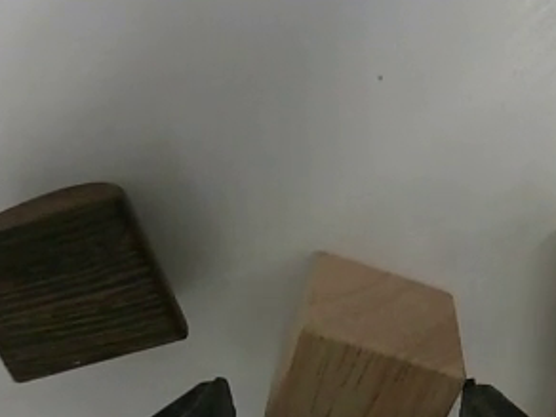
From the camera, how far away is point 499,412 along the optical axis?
0.12 metres

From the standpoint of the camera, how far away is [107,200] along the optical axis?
132 millimetres

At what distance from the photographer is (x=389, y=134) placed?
136mm

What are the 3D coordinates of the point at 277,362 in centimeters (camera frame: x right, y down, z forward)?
(0.0, 3.2, 15.2)

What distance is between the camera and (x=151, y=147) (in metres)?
0.14

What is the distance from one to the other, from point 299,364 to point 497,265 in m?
0.05

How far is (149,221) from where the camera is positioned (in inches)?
5.89

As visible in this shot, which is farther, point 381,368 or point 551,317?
point 551,317

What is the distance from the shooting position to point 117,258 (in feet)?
0.44

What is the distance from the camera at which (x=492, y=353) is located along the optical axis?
0.494ft

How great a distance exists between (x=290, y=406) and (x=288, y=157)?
4.5cm

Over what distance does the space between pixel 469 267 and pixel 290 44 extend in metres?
0.05

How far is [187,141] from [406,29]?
0.04 m

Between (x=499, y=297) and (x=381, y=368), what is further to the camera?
(x=499, y=297)

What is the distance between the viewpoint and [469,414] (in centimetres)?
13.2

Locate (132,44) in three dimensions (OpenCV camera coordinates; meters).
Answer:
(-0.024, -0.028, 0.137)

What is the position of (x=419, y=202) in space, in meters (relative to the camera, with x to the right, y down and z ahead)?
(0.027, -0.001, 0.140)

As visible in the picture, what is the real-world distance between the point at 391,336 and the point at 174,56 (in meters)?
0.06

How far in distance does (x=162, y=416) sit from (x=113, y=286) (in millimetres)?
26

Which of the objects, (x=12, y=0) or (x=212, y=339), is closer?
(x=12, y=0)

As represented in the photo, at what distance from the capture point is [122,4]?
134 millimetres
